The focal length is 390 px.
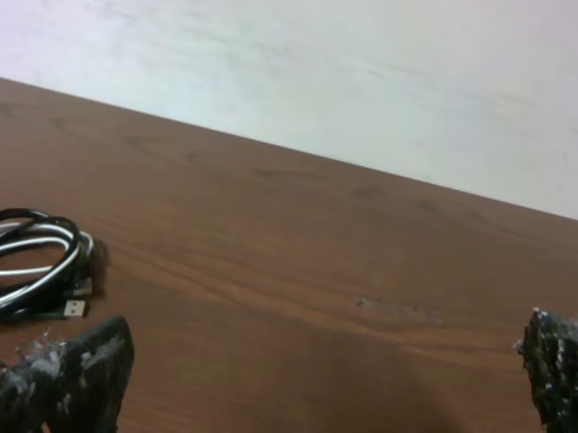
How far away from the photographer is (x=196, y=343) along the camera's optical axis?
0.290 m

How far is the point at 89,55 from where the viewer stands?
622 millimetres

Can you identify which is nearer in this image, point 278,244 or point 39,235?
point 39,235

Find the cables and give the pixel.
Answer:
(11, 265)

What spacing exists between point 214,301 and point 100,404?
0.797 ft

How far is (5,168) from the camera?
0.448 m

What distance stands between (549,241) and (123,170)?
550 millimetres

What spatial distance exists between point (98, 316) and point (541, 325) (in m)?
0.296

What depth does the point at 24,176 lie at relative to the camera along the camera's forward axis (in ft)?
1.452

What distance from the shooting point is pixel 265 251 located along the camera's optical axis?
39.0cm

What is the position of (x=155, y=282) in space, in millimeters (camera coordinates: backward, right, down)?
(-337, -110, 55)

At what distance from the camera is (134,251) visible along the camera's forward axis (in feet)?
1.198

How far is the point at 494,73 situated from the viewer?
49.2 cm

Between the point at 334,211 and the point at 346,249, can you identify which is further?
the point at 334,211

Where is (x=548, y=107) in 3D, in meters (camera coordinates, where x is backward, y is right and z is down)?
(-0.494, 0.349, -0.147)

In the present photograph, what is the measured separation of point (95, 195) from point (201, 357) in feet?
0.789

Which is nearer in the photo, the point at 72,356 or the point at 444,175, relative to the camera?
the point at 72,356

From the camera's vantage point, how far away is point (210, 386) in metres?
0.263
